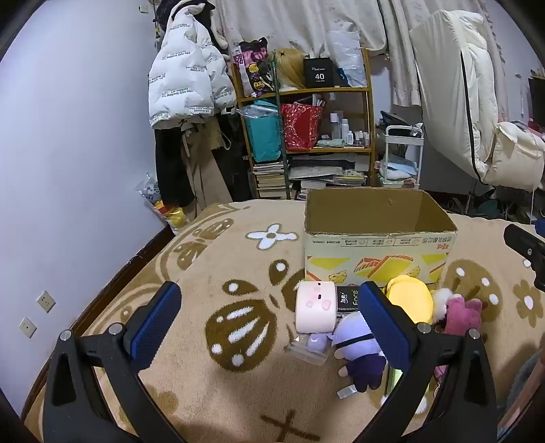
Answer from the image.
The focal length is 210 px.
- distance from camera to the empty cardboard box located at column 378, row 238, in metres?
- 0.245 m.
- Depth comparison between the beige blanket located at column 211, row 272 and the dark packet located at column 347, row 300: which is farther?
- The beige blanket.
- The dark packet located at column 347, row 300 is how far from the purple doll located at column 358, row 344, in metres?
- 0.078 m.
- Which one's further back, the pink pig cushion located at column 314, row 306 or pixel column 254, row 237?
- Pixel column 254, row 237.
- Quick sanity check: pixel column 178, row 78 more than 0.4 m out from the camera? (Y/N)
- Y.
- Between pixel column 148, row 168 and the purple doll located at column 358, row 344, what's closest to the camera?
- The purple doll located at column 358, row 344.
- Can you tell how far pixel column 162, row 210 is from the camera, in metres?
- 1.101 m.
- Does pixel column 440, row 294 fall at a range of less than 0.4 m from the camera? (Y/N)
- Y.
